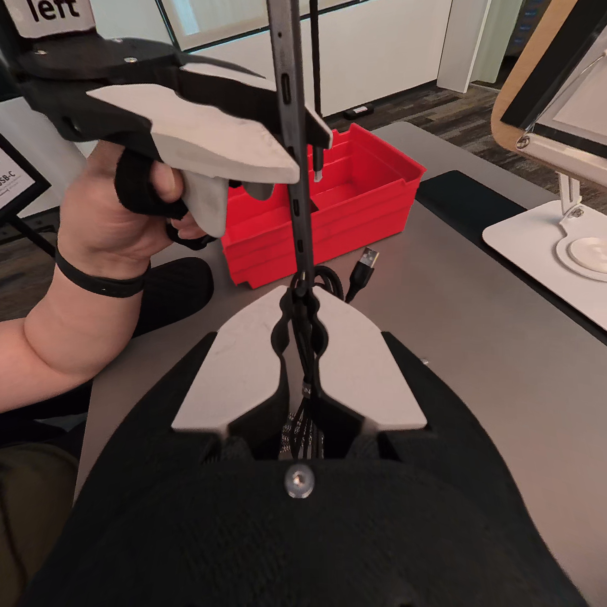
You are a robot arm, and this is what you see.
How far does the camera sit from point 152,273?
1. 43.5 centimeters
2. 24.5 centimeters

1.

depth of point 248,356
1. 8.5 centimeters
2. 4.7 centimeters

1.

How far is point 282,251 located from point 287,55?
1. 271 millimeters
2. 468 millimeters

1.

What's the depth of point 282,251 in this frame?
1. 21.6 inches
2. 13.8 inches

2.

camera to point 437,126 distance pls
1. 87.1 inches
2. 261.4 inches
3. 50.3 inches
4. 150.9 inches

1.

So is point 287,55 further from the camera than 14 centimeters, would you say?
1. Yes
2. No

2.

